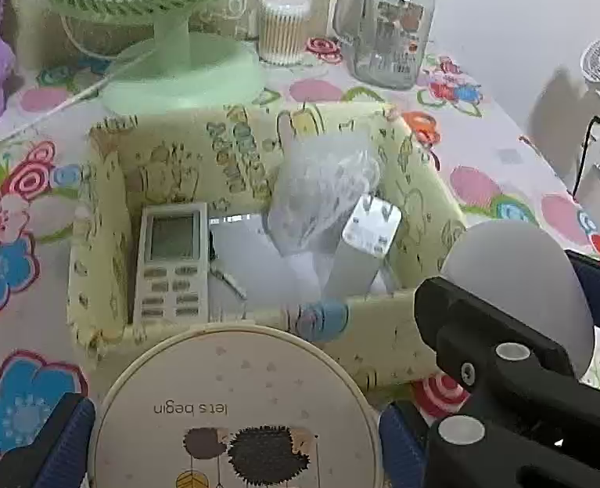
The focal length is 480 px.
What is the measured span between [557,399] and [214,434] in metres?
0.08

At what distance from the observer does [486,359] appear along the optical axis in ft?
0.29

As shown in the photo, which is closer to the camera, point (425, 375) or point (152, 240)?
point (425, 375)

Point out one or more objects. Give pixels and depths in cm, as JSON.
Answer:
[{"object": "round cream tin", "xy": [237, 464], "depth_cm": 10.5}, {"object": "yellow cartoon-print fabric box", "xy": [104, 245], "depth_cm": 23.2}]

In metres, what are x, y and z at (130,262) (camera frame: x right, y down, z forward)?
(-0.109, 0.011, 0.296)

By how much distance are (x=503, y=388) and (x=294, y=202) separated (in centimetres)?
23.3

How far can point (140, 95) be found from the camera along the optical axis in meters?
0.43

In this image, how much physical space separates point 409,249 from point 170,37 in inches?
12.11

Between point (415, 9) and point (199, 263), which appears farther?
point (415, 9)

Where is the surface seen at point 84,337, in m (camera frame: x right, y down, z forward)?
(-0.084, 0.036, 0.172)

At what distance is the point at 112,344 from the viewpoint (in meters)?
0.17

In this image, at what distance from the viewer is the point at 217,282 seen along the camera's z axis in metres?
0.31

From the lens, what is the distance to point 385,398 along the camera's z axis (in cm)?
27.7

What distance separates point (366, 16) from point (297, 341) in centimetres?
43.5

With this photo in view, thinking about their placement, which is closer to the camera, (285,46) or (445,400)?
(445,400)

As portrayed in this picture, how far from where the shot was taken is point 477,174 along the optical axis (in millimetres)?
432

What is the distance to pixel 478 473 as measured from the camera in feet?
0.18

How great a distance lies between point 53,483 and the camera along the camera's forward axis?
75mm
